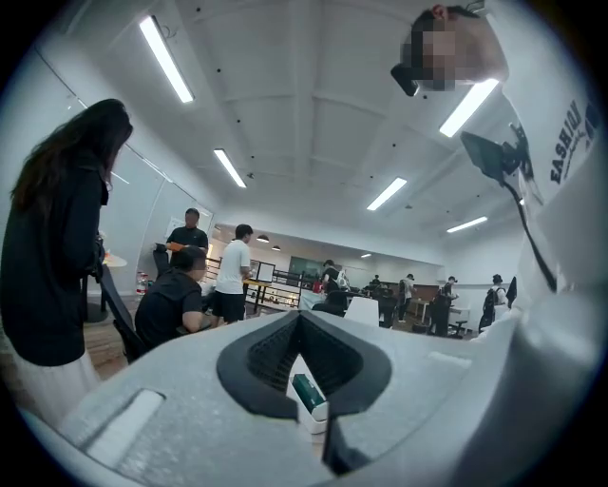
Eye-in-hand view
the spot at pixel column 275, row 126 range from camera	93.3 in.
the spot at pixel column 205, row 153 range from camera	113.9 in.
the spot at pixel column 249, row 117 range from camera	85.3 in.
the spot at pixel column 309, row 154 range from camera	116.5 in.
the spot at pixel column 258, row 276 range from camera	123.4 in.
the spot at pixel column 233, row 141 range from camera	101.9 in.
